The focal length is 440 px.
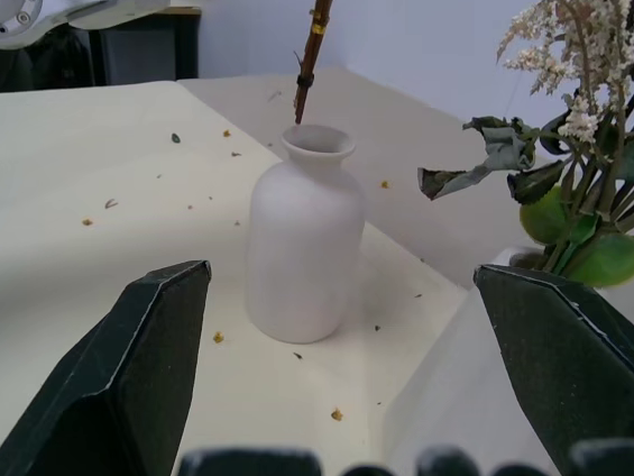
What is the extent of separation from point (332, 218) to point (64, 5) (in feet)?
0.58

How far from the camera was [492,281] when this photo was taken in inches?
3.95

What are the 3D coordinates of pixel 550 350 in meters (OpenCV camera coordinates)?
(0.041, 0.020, 0.078)

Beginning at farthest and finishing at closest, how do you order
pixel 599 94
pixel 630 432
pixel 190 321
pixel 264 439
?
pixel 264 439 → pixel 599 94 → pixel 190 321 → pixel 630 432

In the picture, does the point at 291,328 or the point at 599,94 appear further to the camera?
the point at 291,328

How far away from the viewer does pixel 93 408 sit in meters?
0.06

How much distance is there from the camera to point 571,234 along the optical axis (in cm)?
15.9

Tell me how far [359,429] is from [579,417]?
0.22 metres

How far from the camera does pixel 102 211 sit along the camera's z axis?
411 mm

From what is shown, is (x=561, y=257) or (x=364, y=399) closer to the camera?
(x=561, y=257)

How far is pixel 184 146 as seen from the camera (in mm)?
554

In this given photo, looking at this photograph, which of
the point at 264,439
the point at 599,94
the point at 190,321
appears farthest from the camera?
the point at 264,439

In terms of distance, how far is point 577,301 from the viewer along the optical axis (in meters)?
0.07

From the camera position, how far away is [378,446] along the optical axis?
26.5 centimetres

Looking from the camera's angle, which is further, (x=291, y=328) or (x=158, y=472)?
(x=291, y=328)

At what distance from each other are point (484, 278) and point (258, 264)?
0.21m

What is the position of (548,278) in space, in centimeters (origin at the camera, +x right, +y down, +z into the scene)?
(4.3, 0.8, 8.4)

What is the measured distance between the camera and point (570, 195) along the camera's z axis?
6.06 inches

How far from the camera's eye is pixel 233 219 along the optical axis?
43.3 centimetres

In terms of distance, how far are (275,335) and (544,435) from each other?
24.8 centimetres

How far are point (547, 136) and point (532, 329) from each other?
0.307 ft

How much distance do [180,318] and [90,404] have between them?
2.6 cm

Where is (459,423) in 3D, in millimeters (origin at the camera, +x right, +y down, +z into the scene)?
(61, 79, 191)
